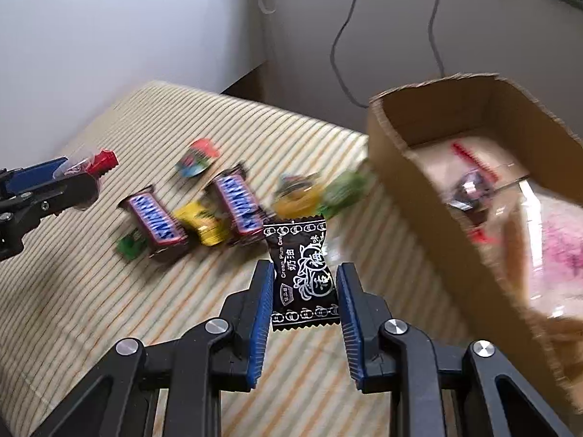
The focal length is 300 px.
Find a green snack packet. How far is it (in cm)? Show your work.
Position in the image: (346, 190)
Endpoints: (318, 210), (364, 176)
Size in pixels = √((364 − 318)² + (210 − 176)²) = 57 px
Actual size ≈ 4.4 cm
Depth = focal length × actual size / size in pixels = 300 × 4.4 / 57 = 23.2 cm
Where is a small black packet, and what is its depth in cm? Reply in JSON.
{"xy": [303, 287], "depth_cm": 11.4}
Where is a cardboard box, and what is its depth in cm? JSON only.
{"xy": [410, 118], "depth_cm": 23.3}
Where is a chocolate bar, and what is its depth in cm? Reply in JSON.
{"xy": [165, 233], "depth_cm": 19.5}
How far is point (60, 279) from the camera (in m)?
0.186
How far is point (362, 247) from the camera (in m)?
0.200
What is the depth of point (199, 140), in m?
0.260
